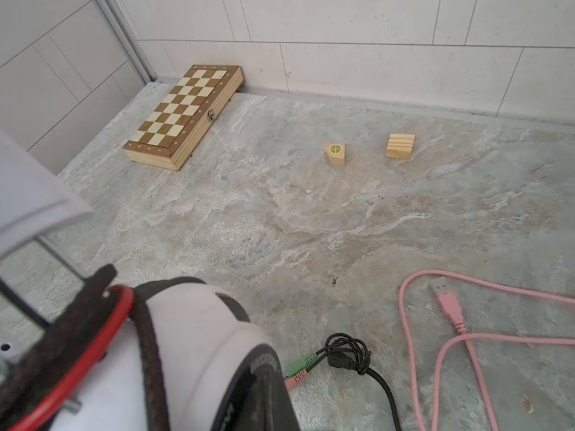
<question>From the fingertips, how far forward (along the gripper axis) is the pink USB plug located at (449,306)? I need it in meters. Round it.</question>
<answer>0.15</answer>
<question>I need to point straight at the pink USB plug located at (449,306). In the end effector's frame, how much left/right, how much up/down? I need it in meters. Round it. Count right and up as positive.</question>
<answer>+0.18, -0.10</answer>
